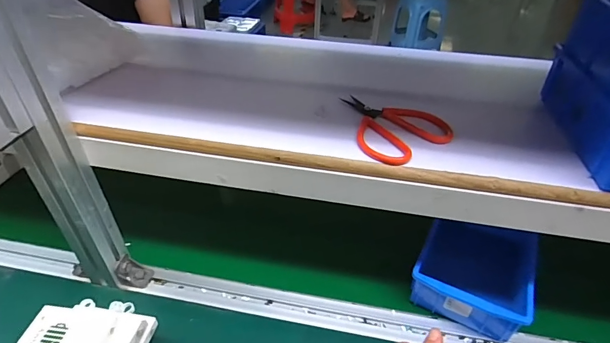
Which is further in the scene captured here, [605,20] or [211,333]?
[211,333]

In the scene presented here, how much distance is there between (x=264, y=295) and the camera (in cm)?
51.0

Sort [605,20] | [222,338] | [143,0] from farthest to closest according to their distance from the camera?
[143,0]
[222,338]
[605,20]

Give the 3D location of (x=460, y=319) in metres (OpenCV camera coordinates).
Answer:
(0.192, 0.184, 0.473)

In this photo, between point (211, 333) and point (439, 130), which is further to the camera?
point (211, 333)

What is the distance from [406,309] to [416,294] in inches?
1.21

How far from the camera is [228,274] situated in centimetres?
65.1

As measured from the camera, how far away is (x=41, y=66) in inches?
13.71

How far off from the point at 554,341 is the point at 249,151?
0.433 metres

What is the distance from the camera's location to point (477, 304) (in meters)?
0.436

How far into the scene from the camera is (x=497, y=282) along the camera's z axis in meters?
0.554

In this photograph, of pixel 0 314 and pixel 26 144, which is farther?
pixel 0 314

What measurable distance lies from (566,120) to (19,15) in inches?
20.73

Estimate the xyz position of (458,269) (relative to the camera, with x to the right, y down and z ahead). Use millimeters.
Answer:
(239, 152, 594)

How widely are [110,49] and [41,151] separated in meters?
0.157

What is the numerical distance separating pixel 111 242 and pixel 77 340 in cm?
14.6

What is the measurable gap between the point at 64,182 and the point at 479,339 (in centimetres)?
50.4

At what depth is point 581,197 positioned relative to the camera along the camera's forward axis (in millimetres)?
335

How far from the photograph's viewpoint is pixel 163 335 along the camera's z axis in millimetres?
456

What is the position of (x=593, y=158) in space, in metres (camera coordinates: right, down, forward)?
(0.261, -0.012, 0.346)

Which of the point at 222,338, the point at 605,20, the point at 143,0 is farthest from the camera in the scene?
the point at 143,0

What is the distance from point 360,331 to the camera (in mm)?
466

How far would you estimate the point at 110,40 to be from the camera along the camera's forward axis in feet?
1.497
